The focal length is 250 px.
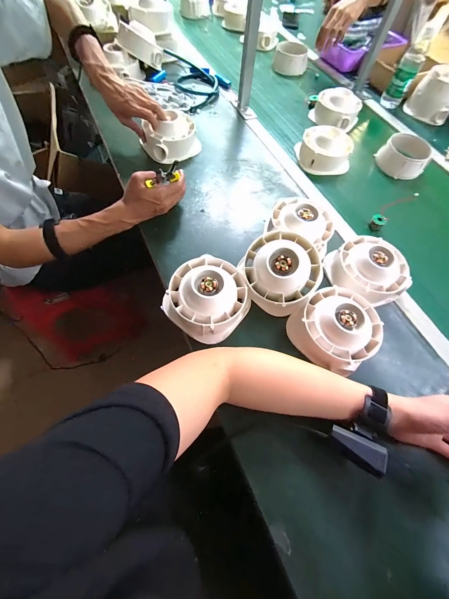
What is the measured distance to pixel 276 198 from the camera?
59.0 centimetres

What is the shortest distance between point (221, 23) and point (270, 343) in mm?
1388

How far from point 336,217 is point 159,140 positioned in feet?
1.496

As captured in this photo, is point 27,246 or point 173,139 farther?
point 173,139

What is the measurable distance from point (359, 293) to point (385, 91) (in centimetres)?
80.4

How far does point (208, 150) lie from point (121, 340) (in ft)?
2.701

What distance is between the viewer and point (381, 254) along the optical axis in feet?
1.463

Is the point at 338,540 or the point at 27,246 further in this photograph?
the point at 27,246

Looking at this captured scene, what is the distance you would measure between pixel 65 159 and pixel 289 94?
30.38 inches

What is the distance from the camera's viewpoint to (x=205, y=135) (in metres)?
0.684

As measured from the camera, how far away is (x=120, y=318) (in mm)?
1037

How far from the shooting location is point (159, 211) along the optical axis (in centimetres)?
49.8

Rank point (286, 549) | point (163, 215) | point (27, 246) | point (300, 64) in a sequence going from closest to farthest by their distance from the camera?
1. point (286, 549)
2. point (27, 246)
3. point (163, 215)
4. point (300, 64)

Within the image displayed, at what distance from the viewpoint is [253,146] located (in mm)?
674

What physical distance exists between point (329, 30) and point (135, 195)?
0.872 m

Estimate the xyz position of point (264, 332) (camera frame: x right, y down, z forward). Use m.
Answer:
(0.072, 0.060, 0.443)

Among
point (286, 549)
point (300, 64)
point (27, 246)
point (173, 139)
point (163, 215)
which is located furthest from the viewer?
point (300, 64)

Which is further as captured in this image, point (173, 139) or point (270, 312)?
point (173, 139)

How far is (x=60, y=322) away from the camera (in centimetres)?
87.0

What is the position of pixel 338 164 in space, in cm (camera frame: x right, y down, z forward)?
(29.5, -34.7, 63.3)

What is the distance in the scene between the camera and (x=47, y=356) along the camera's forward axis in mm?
919

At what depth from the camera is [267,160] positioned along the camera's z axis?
25.55 inches

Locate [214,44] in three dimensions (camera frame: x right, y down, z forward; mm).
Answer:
(-39, -990, 955)
